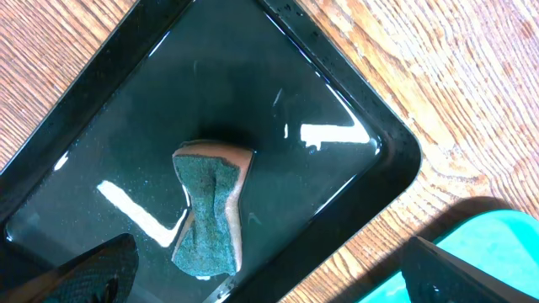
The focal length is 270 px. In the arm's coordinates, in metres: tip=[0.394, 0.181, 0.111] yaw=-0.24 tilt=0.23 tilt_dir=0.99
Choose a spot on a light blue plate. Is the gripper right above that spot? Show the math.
Light blue plate: pixel (494, 240)
Where the gripper would land: (257, 161)
Gap right in the picture ≈ 0.205 m
Gap up in the picture ≈ -0.072 m
Picture right, in the arm's axes = (cos(yaw), sin(yaw)) = (cos(-0.24), sin(-0.24)) = (0.971, -0.238)
Picture up, in the arm's axes = (-sin(yaw), cos(yaw)) = (0.238, 0.971)
Move = gap right * picture right + gap up * picture up = 0.205 * (0.971, -0.238) + (-0.072) * (0.238, 0.971) = (0.182, -0.119) m
New position = tip + move = (0.394, 0.181) + (0.182, -0.119) = (0.576, 0.062) m
Length of the move = sqrt(0.182^2 + (-0.119)^2) = 0.217 m
Lined up (within 0.02 m)? 0.217 >= 0.02, so no
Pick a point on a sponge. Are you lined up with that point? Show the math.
Sponge: pixel (212, 163)
Where the gripper would land: (257, 161)
Gap right in the picture ≈ -0.028 m
Gap up in the picture ≈ 0.006 m
Picture right, in the arm's axes = (cos(yaw), sin(yaw)) = (cos(-0.24), sin(-0.24)) = (0.971, -0.238)
Picture up, in the arm's axes = (-sin(yaw), cos(yaw)) = (0.238, 0.971)
Move = gap right * picture right + gap up * picture up = -0.028 * (0.971, -0.238) + 0.006 * (0.238, 0.971) = (-0.026, 0.012) m
New position = tip + move = (0.394, 0.181) + (-0.026, 0.012) = (0.368, 0.193) m
Length of the move = sqrt((-0.026)^2 + 0.012^2) = 0.029 m
Lined up (within 0.02 m)? 0.029 >= 0.02, so no
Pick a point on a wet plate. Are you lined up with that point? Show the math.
Wet plate: pixel (229, 72)
Where the gripper would land: (257, 161)
Gap right in the picture ≈ -0.020 m
Gap up in the picture ≈ 0.063 m
Picture right, in the arm's axes = (cos(yaw), sin(yaw)) = (cos(-0.24), sin(-0.24)) = (0.971, -0.238)
Picture up, in the arm's axes = (-sin(yaw), cos(yaw)) = (0.238, 0.971)
Move = gap right * picture right + gap up * picture up = -0.020 * (0.971, -0.238) + 0.063 * (0.238, 0.971) = (-0.004, 0.066) m
New position = tip + move = (0.394, 0.181) + (-0.004, 0.066) = (0.390, 0.247) m
Length of the move = sqrt((-0.004)^2 + 0.066^2) = 0.066 m
Lined up (within 0.02 m)? 0.066 >= 0.02, so no
